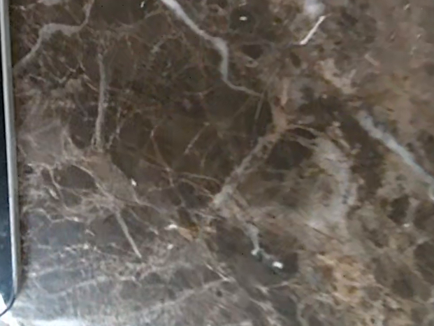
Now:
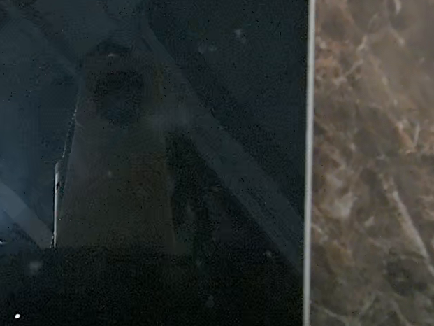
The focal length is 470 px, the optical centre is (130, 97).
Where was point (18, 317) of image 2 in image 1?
moved
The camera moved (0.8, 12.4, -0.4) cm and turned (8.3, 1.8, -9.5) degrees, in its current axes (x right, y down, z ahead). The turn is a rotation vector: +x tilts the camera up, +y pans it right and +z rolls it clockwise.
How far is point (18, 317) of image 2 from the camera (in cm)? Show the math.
In image 1: it moved, so can't triangulate
Depth by eye: about 8.5 cm
